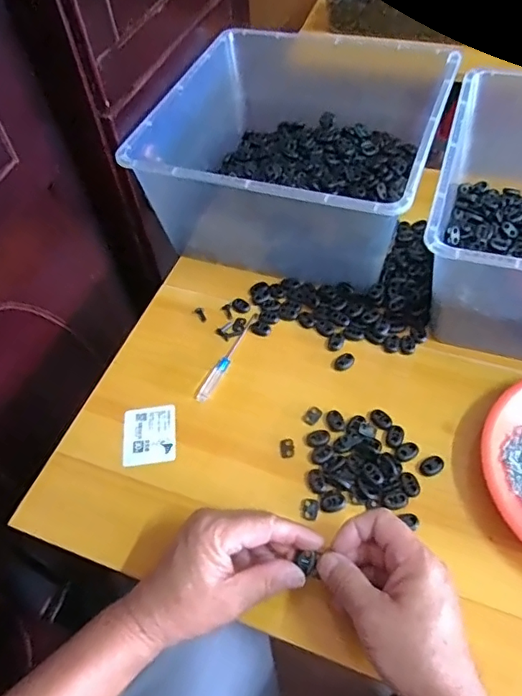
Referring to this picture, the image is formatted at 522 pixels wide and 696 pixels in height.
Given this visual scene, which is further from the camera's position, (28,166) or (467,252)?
(28,166)

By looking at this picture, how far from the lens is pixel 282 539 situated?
0.387m

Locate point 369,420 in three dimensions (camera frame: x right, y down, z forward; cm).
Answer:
(10.1, 6.8, 49.8)

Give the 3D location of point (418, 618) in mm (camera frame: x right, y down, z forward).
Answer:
(99, 170, 336)

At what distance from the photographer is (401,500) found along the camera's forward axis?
1.482ft

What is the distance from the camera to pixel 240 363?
0.551m

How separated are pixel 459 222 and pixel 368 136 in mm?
201

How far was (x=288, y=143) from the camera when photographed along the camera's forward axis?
720mm

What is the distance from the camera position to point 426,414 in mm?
503

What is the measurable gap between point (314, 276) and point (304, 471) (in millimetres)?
229

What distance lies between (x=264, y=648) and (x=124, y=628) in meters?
0.149

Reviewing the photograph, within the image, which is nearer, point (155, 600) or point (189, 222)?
point (155, 600)

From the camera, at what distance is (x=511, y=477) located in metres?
0.448

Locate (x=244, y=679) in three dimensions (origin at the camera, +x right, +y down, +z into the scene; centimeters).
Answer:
(-1.3, 27.2, 43.9)

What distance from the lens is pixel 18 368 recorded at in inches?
22.25

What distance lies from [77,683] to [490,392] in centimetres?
41.1

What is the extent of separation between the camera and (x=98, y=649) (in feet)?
1.166

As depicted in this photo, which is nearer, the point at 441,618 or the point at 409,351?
the point at 441,618

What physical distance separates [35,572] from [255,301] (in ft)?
1.499

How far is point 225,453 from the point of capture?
495mm

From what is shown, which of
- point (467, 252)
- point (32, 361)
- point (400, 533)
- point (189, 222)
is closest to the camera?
point (400, 533)

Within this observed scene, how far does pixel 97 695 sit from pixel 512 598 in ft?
1.002

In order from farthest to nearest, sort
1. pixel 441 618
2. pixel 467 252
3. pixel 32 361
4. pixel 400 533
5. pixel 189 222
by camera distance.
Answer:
1. pixel 189 222
2. pixel 32 361
3. pixel 467 252
4. pixel 400 533
5. pixel 441 618
